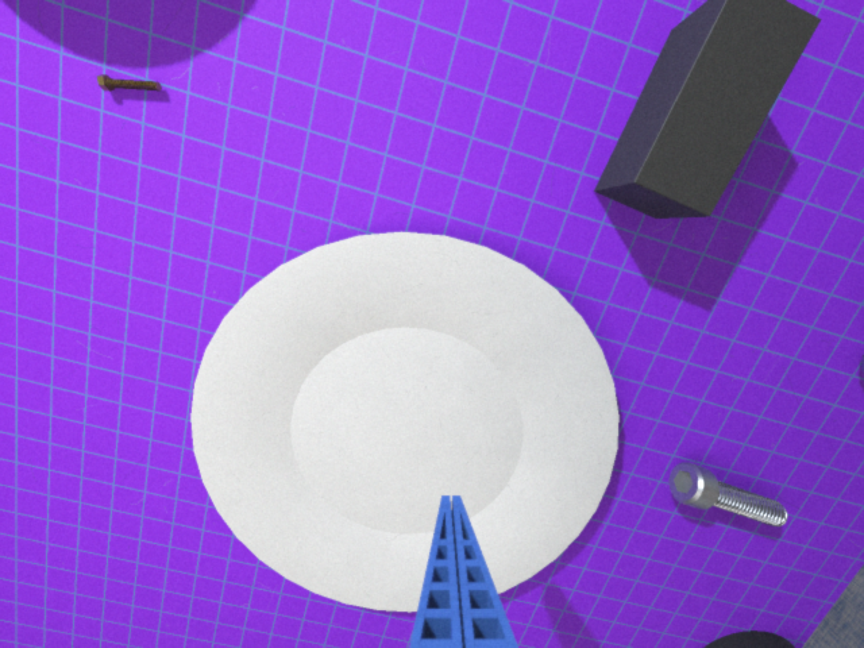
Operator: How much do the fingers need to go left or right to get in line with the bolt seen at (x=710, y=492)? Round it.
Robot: Right: 0.16 m.
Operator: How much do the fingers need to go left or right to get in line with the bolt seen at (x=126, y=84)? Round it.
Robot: Left: 0.15 m.
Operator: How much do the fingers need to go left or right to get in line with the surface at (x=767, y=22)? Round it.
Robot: Right: 0.12 m.
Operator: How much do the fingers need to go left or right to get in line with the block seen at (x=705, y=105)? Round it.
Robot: Right: 0.10 m.
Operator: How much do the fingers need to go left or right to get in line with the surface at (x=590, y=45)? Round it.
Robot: Right: 0.07 m.
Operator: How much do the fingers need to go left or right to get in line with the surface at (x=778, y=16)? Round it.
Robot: Right: 0.13 m.
